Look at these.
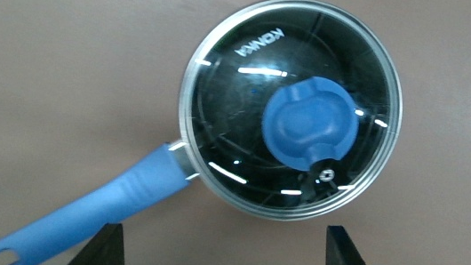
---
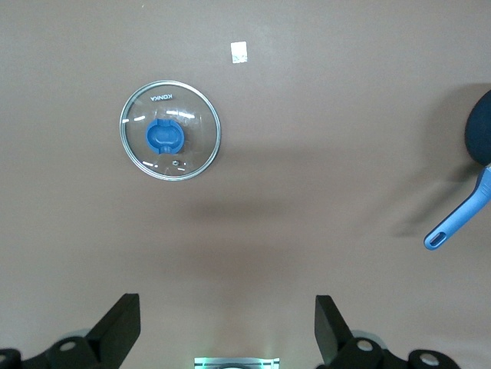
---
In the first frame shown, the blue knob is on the right.
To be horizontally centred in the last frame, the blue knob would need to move right.
